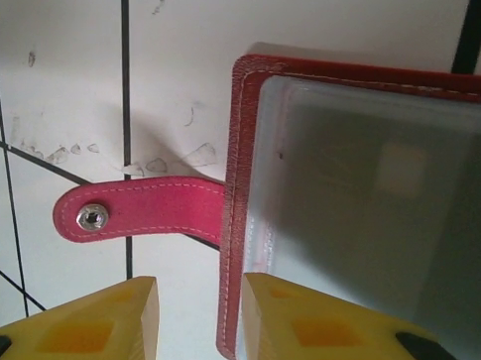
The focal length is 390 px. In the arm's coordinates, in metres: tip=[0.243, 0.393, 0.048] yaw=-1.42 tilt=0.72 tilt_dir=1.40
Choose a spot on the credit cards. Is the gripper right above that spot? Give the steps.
Credit cards: pixel (380, 196)
Going straight down, the gripper lands at: (259, 251)
Offset right in the picture: about 0.031 m
Offset up in the picture: about 0.024 m
Picture right, in the arm's axes = (cos(yaw), sin(yaw)) = (cos(-1.42), sin(-1.42)) = (0.150, -0.989)
Picture up, in the arm's axes = (-sin(yaw), cos(yaw)) = (0.989, 0.150)
Move = offset right * picture right + offset up * picture up = 0.031 * (0.150, -0.989) + 0.024 * (0.989, 0.150) = (0.028, -0.027) m
Goal = tip + move = (0.243, 0.393) + (0.028, -0.027) = (0.271, 0.366) m
Length of the move = sqrt(0.028^2 + (-0.027)^2) = 0.039 m
Lined up (within 0.02 m)? 0.039 >= 0.02, so no
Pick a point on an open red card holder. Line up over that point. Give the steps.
Open red card holder: pixel (237, 157)
Going straight down, the gripper lands at: (259, 251)
Offset right in the picture: about -0.008 m
Offset up in the picture: about 0.026 m
Picture right, in the arm's axes = (cos(yaw), sin(yaw)) = (cos(-1.42), sin(-1.42)) = (0.150, -0.989)
Picture up, in the arm's axes = (-sin(yaw), cos(yaw)) = (0.989, 0.150)
Move = offset right * picture right + offset up * picture up = -0.008 * (0.150, -0.989) + 0.026 * (0.989, 0.150) = (0.025, 0.012) m
Goal = tip + move = (0.243, 0.393) + (0.025, 0.012) = (0.268, 0.405) m
Length of the move = sqrt(0.025^2 + 0.012^2) = 0.028 m
Lined up to begin with (within 0.02 m)? 0.028 >= 0.02, so no
